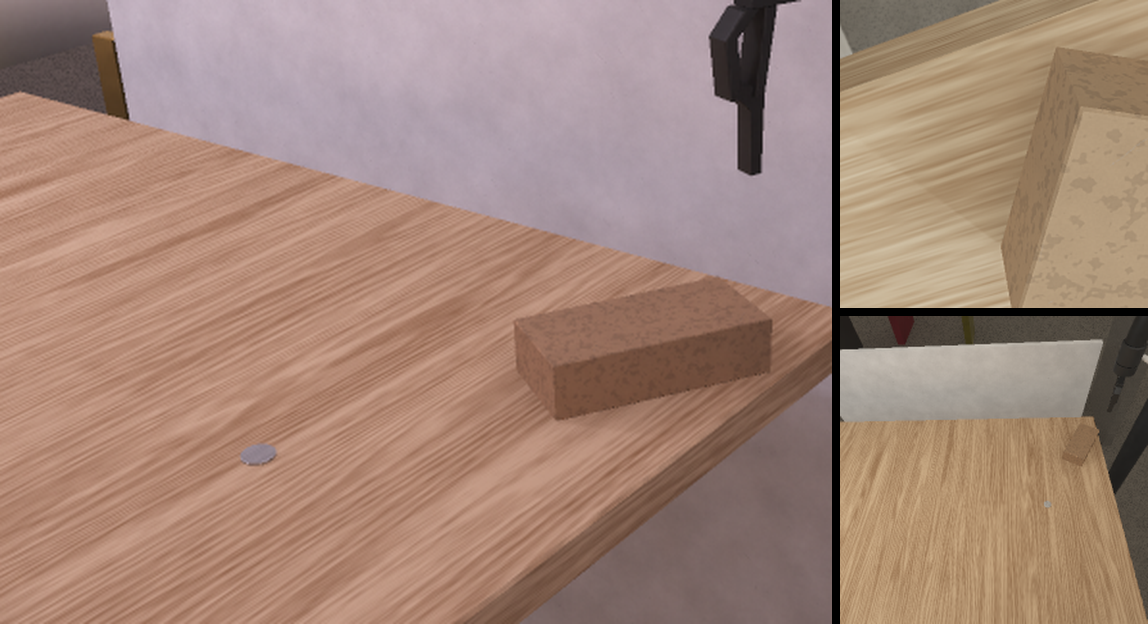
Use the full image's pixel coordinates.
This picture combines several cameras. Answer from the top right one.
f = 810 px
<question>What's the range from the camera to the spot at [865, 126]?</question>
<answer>23.6 cm</answer>
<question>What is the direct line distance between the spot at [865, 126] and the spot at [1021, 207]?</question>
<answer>5.2 cm</answer>
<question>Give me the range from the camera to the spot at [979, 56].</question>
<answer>22.9 cm</answer>
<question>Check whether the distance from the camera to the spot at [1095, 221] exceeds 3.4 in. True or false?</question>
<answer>True</answer>
